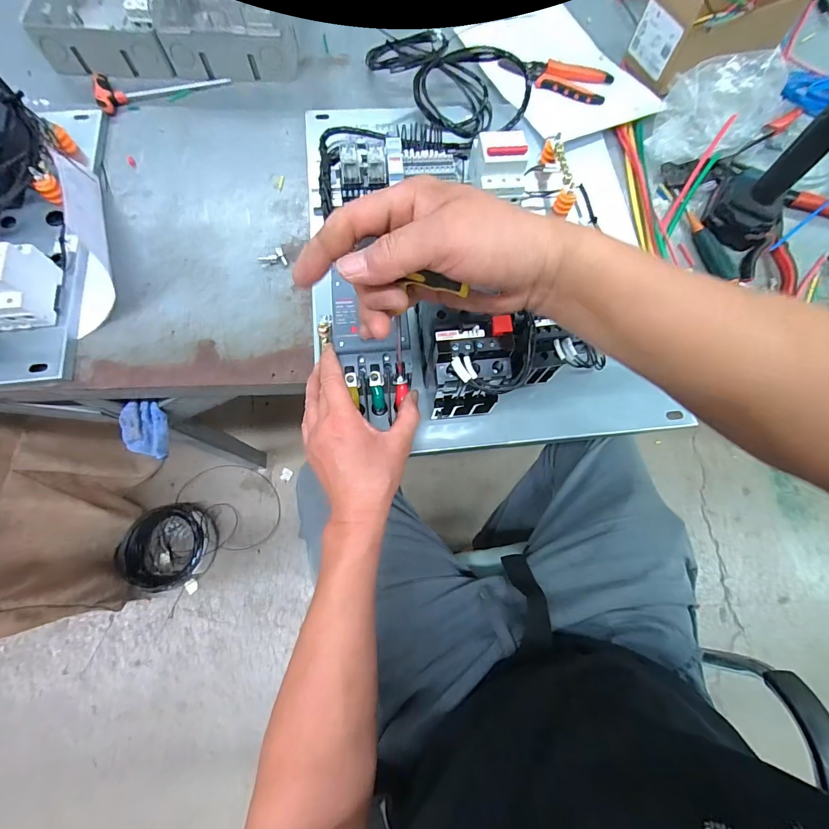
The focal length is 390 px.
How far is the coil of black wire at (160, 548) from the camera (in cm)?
92.5
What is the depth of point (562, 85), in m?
0.570
